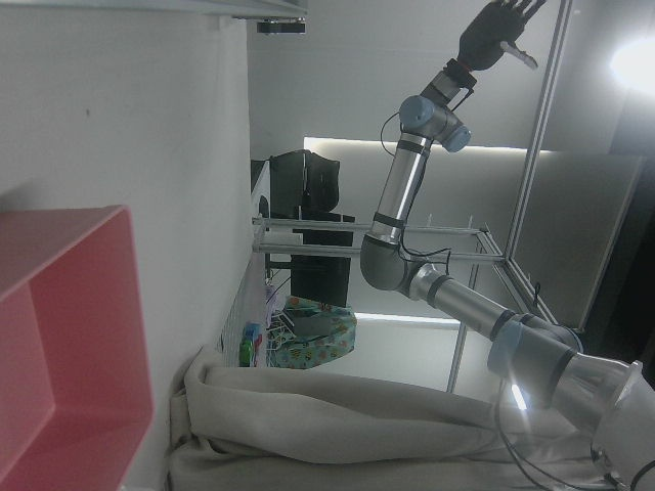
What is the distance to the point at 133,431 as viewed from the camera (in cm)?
48.0

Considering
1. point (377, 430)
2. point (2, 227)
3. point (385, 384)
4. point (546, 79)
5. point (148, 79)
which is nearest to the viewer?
point (2, 227)

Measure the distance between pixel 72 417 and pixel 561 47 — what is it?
1.543m

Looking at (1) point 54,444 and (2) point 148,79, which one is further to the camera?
(2) point 148,79

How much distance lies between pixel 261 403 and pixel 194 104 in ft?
1.930

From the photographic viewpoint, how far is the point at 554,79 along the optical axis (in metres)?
1.414

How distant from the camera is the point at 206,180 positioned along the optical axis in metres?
1.047

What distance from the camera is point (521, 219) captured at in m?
1.608

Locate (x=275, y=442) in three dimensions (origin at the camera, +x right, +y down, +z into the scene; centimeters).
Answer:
(-9.8, 36.2, 85.8)

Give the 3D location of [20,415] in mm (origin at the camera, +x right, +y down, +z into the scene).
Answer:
(-287, 161, 437)

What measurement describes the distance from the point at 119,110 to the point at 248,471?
0.660 metres

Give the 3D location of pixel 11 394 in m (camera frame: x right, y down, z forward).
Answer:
(-0.286, 0.136, 0.422)

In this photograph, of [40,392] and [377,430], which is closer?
[40,392]

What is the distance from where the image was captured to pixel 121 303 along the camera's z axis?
44.9 centimetres

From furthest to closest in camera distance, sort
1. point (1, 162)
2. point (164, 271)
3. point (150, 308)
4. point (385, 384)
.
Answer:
point (385, 384)
point (164, 271)
point (150, 308)
point (1, 162)

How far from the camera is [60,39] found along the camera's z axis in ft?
1.545

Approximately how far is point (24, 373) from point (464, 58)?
3.733 feet

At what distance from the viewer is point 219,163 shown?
3.800ft

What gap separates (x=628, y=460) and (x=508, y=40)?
0.937m

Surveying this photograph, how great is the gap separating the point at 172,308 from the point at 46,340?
39.4 cm

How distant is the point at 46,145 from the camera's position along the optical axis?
0.457m

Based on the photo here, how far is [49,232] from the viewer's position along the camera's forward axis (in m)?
0.345

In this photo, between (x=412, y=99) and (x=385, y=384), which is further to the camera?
(x=412, y=99)
